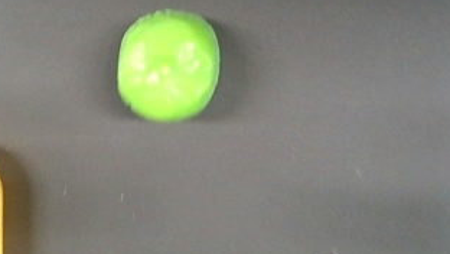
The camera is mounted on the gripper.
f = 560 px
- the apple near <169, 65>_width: 6 cm
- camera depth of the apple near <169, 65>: 34 cm
